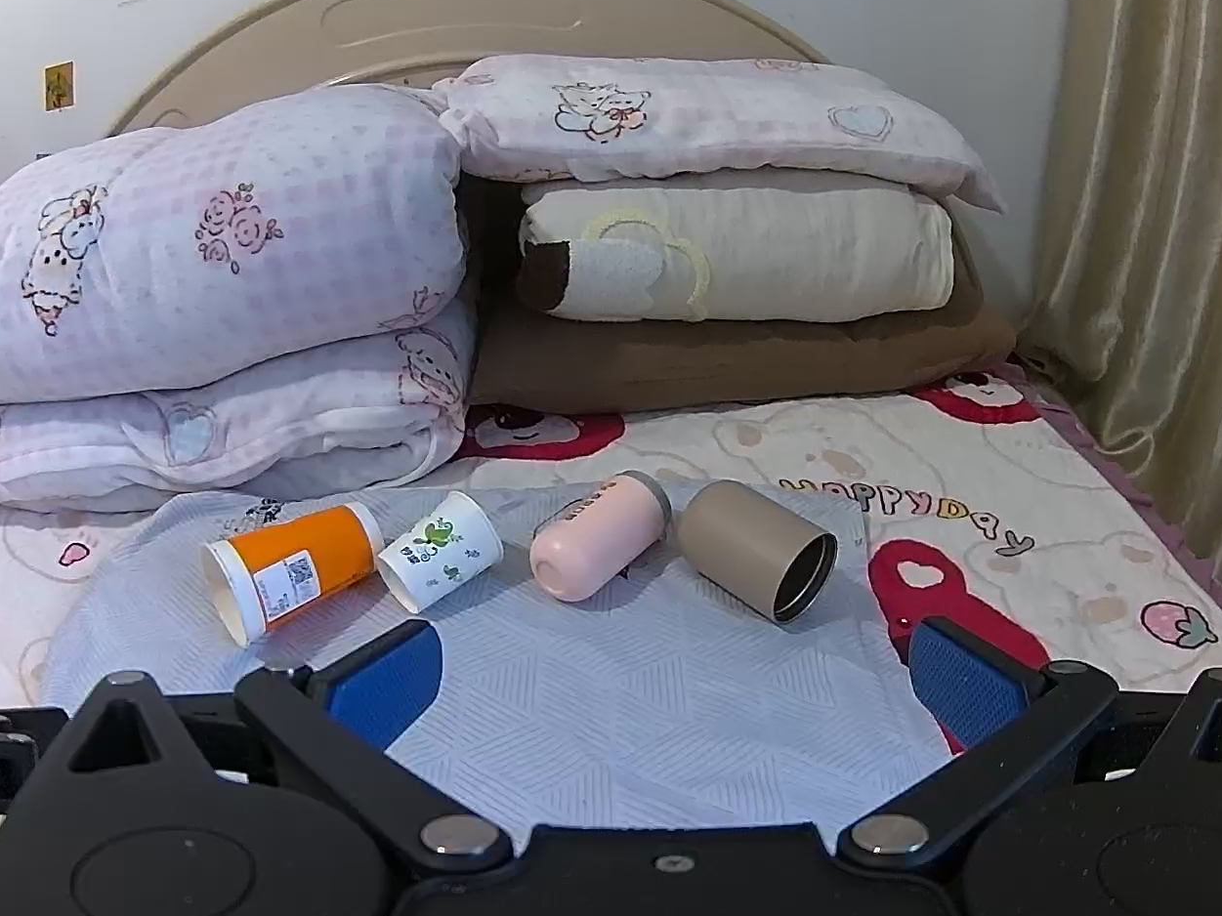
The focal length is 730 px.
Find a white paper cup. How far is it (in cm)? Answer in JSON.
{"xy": [456, 542], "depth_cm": 51.0}
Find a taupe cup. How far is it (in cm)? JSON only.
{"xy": [744, 542], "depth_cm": 51.5}
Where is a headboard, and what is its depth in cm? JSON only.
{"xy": [413, 18], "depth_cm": 87.7}
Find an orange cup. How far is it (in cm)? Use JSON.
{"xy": [267, 573], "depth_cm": 44.7}
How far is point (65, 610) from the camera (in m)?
0.48
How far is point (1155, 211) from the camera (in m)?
0.96
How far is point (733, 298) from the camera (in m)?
0.75
